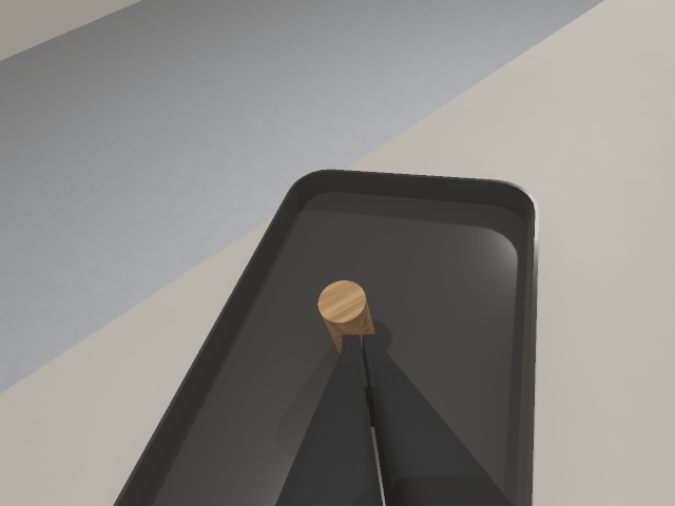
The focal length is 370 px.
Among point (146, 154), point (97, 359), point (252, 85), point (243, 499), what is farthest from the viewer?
point (252, 85)

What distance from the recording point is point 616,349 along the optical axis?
19.9 centimetres

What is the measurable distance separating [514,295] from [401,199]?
11.2 cm

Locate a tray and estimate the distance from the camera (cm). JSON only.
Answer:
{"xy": [424, 309], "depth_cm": 23.2}

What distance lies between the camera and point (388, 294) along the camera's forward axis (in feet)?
0.799

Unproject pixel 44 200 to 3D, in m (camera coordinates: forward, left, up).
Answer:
(1.697, 1.341, 0.239)

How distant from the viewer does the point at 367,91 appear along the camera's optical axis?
174.2 centimetres

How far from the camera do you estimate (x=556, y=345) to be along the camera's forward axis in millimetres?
206

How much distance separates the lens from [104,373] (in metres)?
0.252

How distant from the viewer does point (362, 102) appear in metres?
1.688

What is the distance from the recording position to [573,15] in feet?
5.927

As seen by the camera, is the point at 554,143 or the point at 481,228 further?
the point at 554,143

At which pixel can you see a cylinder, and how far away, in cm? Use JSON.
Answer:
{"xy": [345, 311], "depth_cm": 18.5}

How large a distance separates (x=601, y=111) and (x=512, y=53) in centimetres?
169.7

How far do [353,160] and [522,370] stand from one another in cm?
131.5

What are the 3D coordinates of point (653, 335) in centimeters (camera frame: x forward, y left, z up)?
(20.0, -17.0, -4.5)

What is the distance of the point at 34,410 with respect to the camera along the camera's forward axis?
24.5cm

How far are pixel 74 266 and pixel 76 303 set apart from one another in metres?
0.193

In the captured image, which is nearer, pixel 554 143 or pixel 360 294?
pixel 360 294
